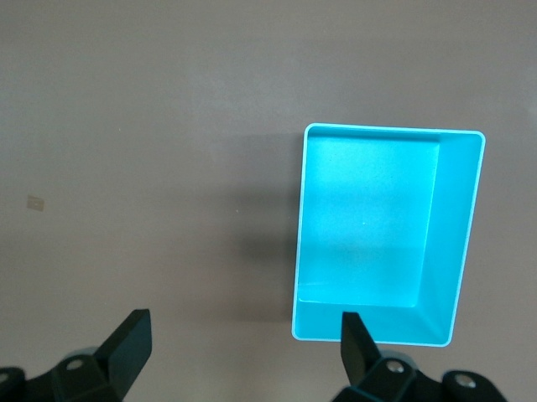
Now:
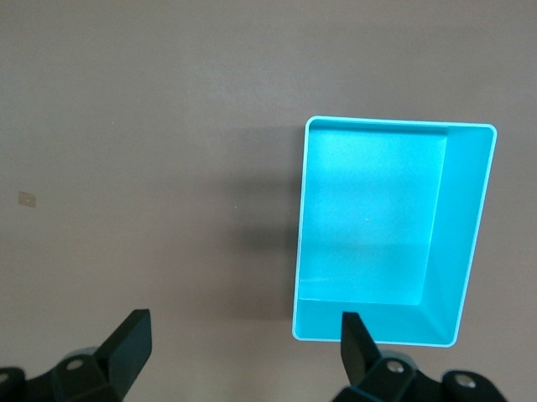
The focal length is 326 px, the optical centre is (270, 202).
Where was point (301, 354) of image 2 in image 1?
[300, 356]
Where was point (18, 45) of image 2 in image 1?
[32, 57]
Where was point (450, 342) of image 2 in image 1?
[446, 341]
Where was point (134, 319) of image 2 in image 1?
on the gripper
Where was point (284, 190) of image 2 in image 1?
[283, 195]
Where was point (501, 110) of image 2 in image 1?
[490, 119]
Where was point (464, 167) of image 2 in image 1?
[456, 172]
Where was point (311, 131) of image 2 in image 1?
[310, 138]
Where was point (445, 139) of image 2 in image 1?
[438, 146]
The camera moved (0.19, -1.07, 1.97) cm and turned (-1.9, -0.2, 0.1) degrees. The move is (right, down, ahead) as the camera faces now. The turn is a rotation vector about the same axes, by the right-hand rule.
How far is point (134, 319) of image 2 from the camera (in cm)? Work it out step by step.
Same point in image 1: it moves with the camera, so can't triangulate
Estimated depth ≈ 13.7 cm
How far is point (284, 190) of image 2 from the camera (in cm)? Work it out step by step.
Same point in image 1: (283, 195)
Lens distortion: small
With the camera's turn undone = (283, 195) rotated by (1.9, 0.2, -0.1) degrees = (284, 184)
Parallax in y = 184 − 190 = -6 px, too small to triangulate
Estimated depth ≈ 52.8 cm
